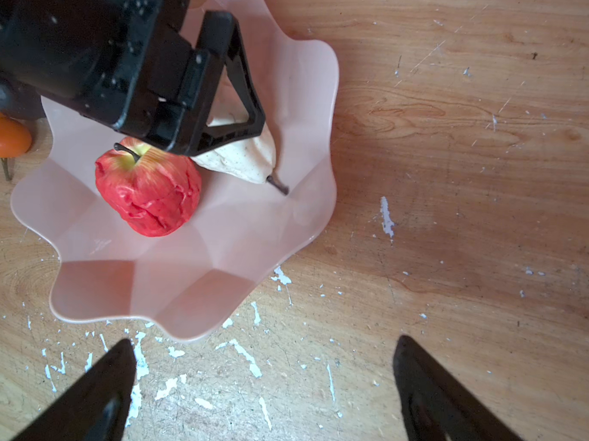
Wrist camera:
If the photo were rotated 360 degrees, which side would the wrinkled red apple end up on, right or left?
left
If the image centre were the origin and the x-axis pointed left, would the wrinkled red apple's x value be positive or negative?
positive
